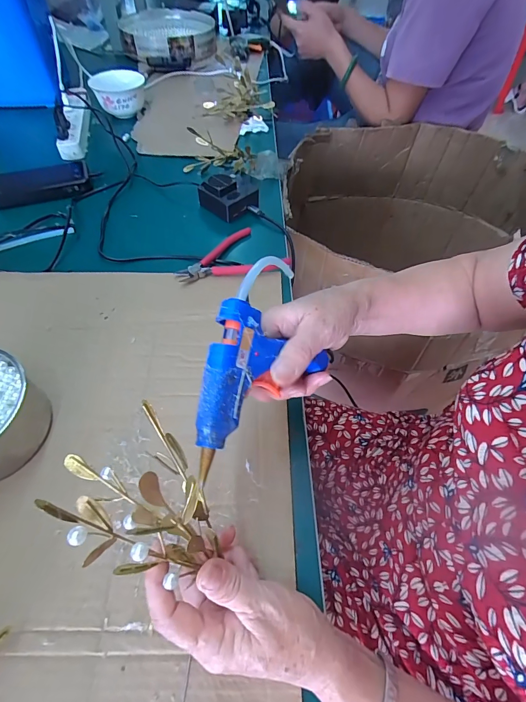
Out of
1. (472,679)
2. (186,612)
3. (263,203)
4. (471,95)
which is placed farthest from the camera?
(471,95)

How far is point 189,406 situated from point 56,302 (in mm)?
244

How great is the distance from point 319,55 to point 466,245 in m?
0.659

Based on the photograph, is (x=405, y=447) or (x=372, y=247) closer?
(x=405, y=447)

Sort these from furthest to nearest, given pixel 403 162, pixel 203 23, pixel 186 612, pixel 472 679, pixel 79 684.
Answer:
pixel 203 23
pixel 403 162
pixel 472 679
pixel 79 684
pixel 186 612

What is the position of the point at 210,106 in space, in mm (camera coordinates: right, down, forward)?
(-126, -591, 824)

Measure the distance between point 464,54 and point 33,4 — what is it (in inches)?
36.93

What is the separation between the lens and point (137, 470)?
33.0cm

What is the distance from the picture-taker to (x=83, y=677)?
0.809ft

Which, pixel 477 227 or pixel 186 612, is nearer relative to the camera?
pixel 186 612

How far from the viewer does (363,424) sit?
19.41 inches

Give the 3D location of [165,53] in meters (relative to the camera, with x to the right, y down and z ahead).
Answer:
(-0.302, -0.918, 1.050)

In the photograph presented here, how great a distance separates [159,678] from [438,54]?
1.060 meters

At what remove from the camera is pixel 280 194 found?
0.627m

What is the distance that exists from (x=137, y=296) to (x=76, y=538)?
333 millimetres

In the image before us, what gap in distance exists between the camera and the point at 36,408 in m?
0.347

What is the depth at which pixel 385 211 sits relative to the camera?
1021 mm

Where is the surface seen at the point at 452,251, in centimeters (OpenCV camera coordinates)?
(58.6, -30.7, 105.2)

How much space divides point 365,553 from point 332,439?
0.145 meters

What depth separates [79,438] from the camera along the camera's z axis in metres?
0.352

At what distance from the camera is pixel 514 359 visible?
248 millimetres

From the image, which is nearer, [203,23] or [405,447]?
[405,447]

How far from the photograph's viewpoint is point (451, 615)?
0.289m
